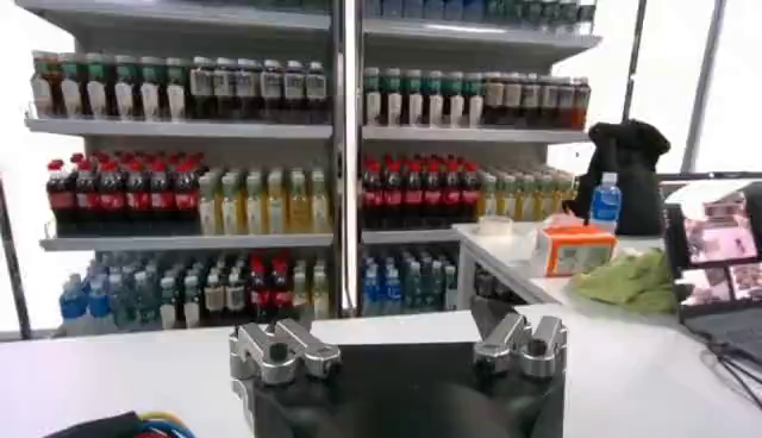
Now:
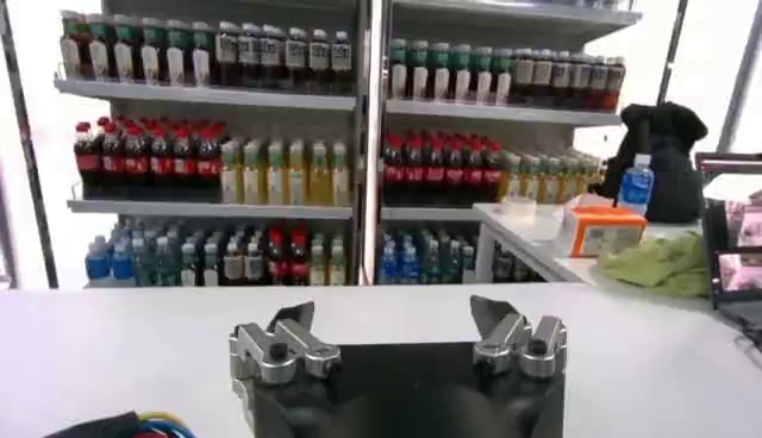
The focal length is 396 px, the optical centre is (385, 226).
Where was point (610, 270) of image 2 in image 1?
[583, 289]
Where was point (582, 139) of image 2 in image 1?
[555, 156]
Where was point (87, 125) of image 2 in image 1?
[60, 163]
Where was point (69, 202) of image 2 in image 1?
[42, 241]
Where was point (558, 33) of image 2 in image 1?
[525, 57]
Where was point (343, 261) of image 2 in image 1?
[326, 287]
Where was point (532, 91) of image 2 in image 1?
[504, 112]
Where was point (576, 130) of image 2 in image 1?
[549, 147]
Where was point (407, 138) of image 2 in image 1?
[385, 162]
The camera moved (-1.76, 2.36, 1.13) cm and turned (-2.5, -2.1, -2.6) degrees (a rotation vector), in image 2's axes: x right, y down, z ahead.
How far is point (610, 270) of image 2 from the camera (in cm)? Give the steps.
Same point in image 1: (583, 289)
Lens distortion: small
With the camera's turn undone = (583, 289) rotated by (2.5, 2.1, 2.6) degrees = (597, 282)
Disparity in x = 597 - 610 = -13 px
Pixels from centre = 597 - 385 = 212 px
Depth = (focal length * move right - pixels from centre * move ahead) / disparity = (396 * (-1.76) - 212 * 1.13) / (-13) = (-696.96 - 239.56) / (-13) = -936.52 / (-13) = 72.0 cm
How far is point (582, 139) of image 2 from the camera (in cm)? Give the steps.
Same point in image 1: (555, 156)
Lens distortion: small
With the camera's turn undone = (555, 156) rotated by (2.5, 2.1, 2.6) degrees = (577, 145)
Disparity in y = 145 - 139 = 6 px, too small to triangulate
Depth ~ 177.7 cm
